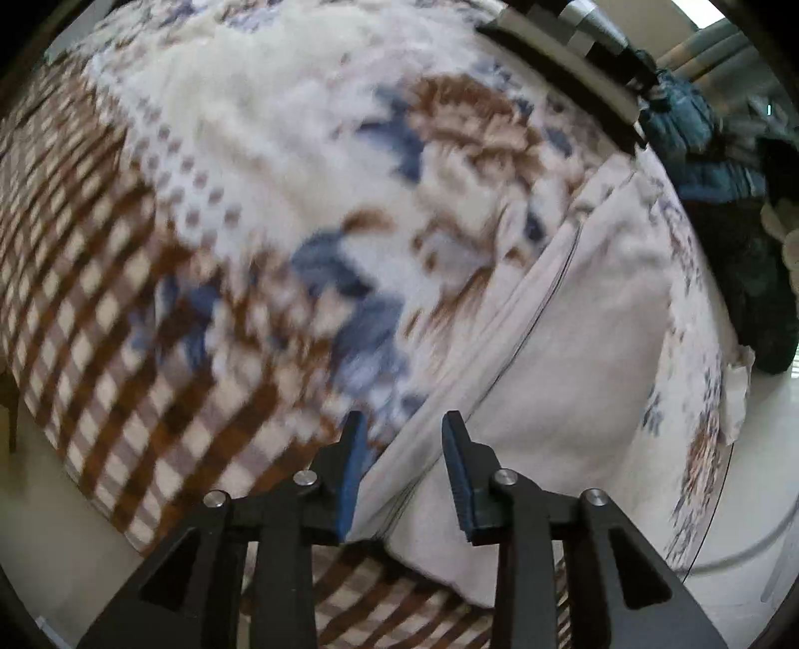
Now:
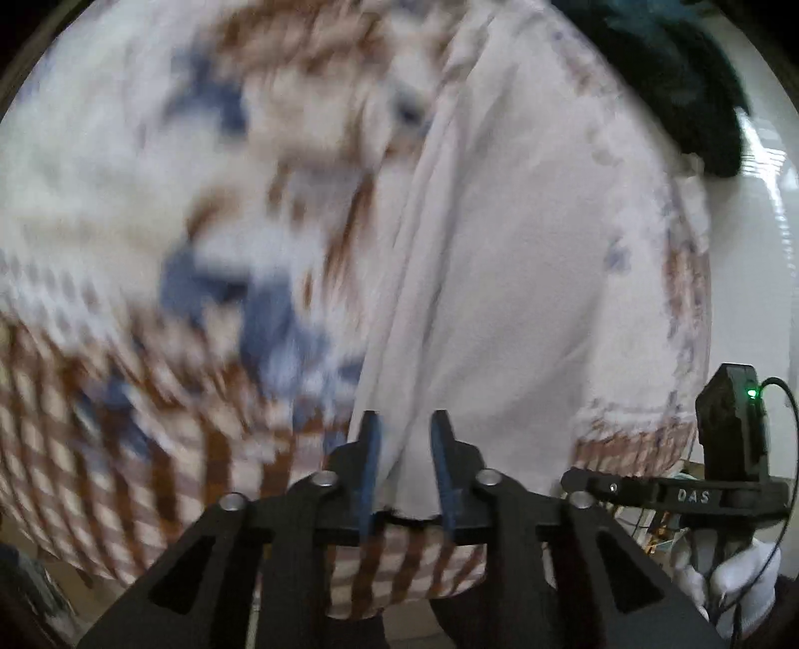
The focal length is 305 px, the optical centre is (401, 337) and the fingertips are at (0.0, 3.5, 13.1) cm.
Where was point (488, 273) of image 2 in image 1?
[547, 377]
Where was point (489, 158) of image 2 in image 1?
[580, 285]
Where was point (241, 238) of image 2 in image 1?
[381, 255]
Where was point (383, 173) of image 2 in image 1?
[502, 265]
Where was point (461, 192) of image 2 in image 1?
[550, 303]
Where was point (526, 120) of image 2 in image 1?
[618, 268]
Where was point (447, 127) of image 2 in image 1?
[558, 251]
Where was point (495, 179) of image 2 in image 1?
[580, 306]
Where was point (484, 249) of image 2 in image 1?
[552, 356]
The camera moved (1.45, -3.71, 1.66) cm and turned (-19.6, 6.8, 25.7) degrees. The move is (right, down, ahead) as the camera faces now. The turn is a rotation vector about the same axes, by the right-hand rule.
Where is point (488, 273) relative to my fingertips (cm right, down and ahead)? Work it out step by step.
Match in image 1: (547, 377)
Lens distortion: small
Without the rotation = (547, 377) rotated by (19.6, -6.8, -25.7) degrees = (491, 215)
Disparity in y = 215 - 273 = -58 px
Pixels from centre = 215 - 337 = -122 px
Depth = (focal length * move down - pixels from centre * move ahead) / disparity = (305 * (-3.71) - (-122) * 1.66) / (-58) = (-1131.55 - (-202.52)) / (-58) = -929.03 / (-58) = 16.0 cm
Right of the camera ~ 4.7 cm
Down from the camera ~ -3.5 cm
From the fingertips = (right, down, depth) - fingertips = (4.7, -3.5, 16.0) - (0.0, 3.5, 13.1) = (4.7, -7.0, 2.9) cm
Between the fingers? no
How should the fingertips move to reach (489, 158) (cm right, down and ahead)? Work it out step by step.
Match in image 1: (580, 285)
Lens distortion: too large to triangulate
Estimated depth ~ 16.3 cm
Right of the camera ~ 5.5 cm
Down from the camera ~ -11.3 cm
From the fingertips = (right, down, depth) - fingertips = (5.5, -11.3, 16.3) - (0.0, 3.5, 13.1) = (5.5, -14.8, 3.2) cm
Between the fingers? no
